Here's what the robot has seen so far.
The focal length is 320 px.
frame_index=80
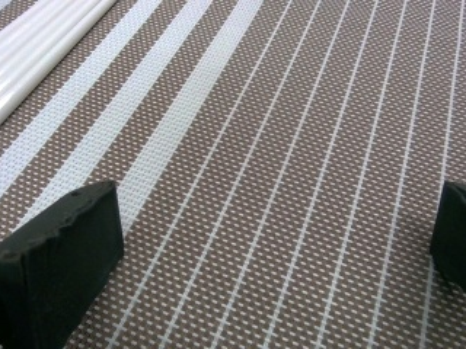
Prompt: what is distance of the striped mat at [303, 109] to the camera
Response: about 11.8 centimetres

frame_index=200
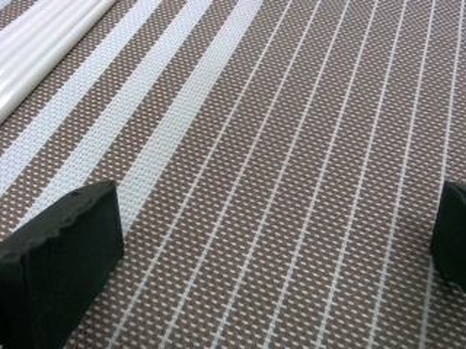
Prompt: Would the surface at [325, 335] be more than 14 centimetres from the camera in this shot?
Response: no

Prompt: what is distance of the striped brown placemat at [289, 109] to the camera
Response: about 11.8 centimetres

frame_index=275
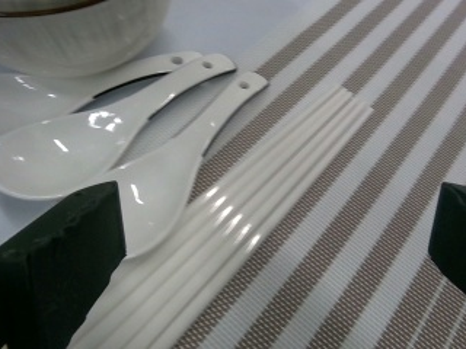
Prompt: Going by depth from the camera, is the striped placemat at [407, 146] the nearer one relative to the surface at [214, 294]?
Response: no

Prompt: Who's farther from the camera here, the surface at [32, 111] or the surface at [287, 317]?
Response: the surface at [32, 111]

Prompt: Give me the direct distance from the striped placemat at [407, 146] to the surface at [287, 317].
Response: about 11.7 centimetres

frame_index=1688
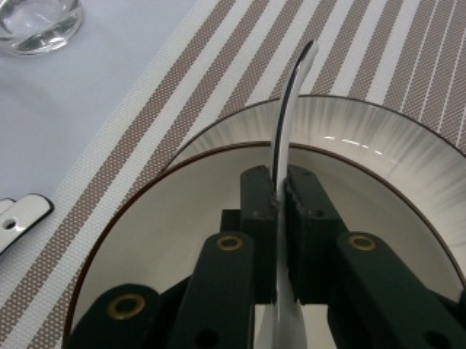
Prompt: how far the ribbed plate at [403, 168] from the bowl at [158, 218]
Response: about 13.2 centimetres

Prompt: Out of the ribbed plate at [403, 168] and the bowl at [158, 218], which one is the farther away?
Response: the ribbed plate

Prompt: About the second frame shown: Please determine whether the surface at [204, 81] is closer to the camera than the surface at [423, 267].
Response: no

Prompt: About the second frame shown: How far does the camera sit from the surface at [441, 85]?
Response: about 12.1 centimetres

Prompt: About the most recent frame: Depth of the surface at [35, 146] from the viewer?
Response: about 19.2 centimetres

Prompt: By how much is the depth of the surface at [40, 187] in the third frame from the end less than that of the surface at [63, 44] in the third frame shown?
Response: 2.5 centimetres

